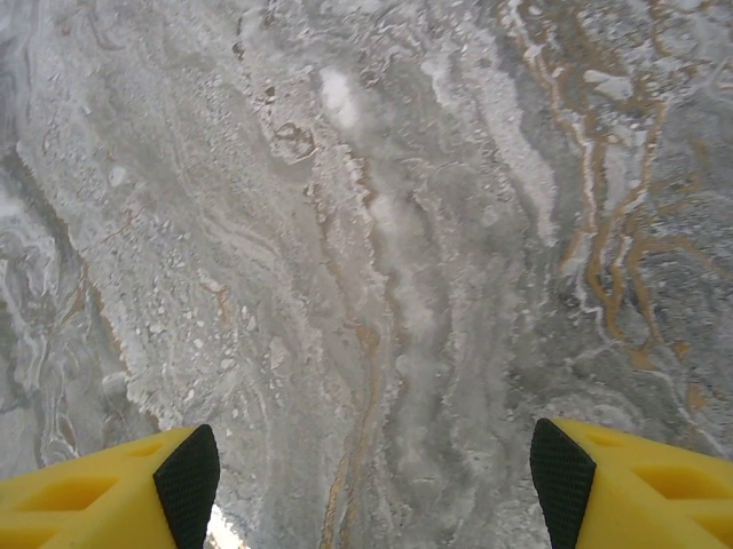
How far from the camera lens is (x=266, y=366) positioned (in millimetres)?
158

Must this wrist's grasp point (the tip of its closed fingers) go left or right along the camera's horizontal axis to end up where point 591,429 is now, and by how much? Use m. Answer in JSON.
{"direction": "right", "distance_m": 0.041}

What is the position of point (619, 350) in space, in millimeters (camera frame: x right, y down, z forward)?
(70, 21, 124)

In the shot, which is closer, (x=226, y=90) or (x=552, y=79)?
(x=552, y=79)

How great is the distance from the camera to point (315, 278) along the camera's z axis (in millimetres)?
161

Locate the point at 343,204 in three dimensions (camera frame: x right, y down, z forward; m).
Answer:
(-0.009, -0.026, 0.166)

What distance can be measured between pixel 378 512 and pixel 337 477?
0.016m

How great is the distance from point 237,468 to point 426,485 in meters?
0.065

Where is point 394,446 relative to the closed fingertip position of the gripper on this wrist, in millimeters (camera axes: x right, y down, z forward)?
(7, 17, 44)

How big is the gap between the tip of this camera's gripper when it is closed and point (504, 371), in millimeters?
56

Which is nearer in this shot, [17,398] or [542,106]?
[542,106]

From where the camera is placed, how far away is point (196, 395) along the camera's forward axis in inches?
6.49

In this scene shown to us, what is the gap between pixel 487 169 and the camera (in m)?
0.151

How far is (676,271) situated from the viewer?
0.408 ft

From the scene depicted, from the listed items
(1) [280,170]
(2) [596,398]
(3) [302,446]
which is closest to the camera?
(2) [596,398]

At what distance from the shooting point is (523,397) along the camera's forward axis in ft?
0.423

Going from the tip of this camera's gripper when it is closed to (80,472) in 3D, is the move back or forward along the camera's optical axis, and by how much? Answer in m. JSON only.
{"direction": "back", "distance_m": 0.022}

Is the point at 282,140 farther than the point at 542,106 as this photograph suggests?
Yes

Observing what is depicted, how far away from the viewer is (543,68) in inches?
6.07

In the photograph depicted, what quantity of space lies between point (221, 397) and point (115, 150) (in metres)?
0.139

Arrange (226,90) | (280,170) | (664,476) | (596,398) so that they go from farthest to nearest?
1. (226,90)
2. (280,170)
3. (596,398)
4. (664,476)

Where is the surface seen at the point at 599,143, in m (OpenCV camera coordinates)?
(0.073, -0.042, 0.141)

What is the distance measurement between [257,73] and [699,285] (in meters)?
0.185

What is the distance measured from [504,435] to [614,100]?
111 mm

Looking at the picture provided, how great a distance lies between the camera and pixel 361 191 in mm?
165

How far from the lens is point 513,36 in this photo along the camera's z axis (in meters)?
0.161

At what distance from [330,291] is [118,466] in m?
0.093
